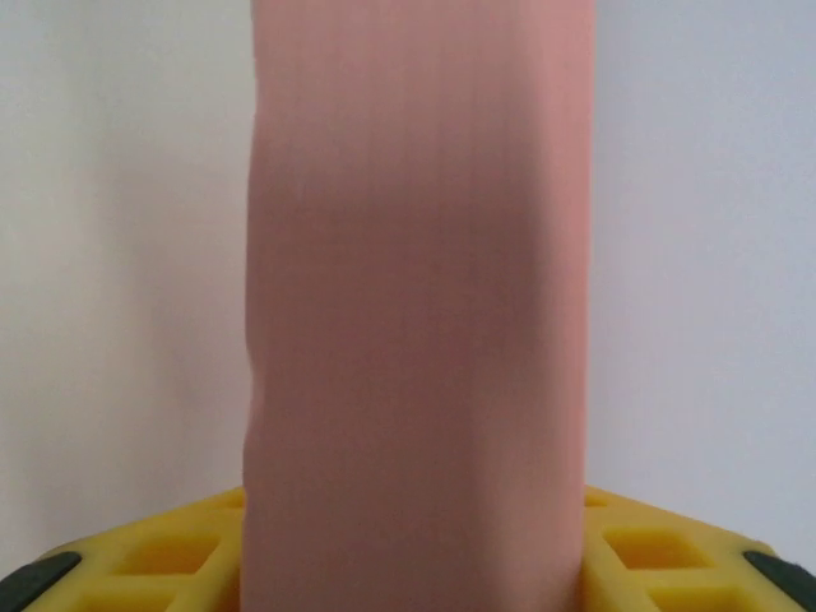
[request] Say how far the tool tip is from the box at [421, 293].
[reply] 2.1 in
